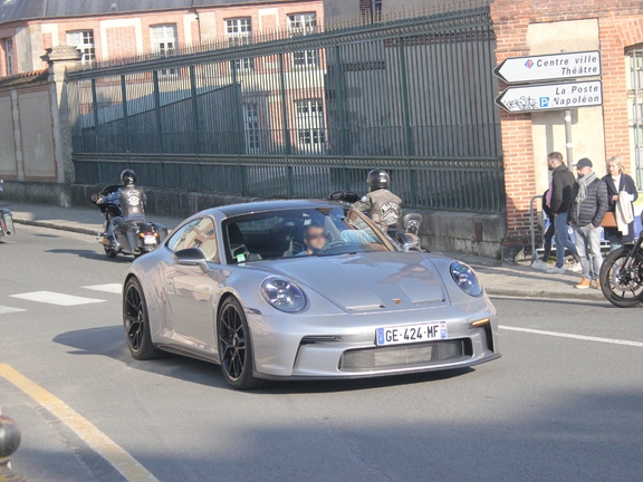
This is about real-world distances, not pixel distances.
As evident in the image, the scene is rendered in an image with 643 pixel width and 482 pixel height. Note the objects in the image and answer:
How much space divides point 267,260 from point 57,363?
254 centimetres

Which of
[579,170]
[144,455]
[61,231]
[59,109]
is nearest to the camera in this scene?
[144,455]

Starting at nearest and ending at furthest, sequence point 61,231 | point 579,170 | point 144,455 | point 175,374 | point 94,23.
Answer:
1. point 144,455
2. point 175,374
3. point 579,170
4. point 61,231
5. point 94,23

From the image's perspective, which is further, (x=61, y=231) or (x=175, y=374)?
(x=61, y=231)

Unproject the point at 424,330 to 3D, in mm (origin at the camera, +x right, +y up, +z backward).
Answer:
(696, -606, -7484)

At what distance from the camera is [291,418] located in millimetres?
7030

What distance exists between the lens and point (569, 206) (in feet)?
46.1

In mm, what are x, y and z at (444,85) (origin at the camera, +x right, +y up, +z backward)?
(1931, 2438, -17385)

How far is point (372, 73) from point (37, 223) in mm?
12948

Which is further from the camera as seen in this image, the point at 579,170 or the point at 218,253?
the point at 579,170

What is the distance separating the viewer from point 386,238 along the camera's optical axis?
30.0 ft

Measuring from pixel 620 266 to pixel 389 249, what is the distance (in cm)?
390

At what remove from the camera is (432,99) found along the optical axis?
1779cm

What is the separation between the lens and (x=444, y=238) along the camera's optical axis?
17619 mm

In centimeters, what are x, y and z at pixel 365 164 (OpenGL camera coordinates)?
(77, 134, -1949)

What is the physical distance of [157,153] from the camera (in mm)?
28307

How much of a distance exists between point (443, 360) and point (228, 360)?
1596 millimetres

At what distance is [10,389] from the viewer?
28.4ft

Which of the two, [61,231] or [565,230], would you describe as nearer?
[565,230]

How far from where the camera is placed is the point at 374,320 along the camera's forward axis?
7.42m

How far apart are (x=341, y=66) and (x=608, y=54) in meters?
5.42

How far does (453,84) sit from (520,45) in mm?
1529

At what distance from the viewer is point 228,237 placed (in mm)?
8762
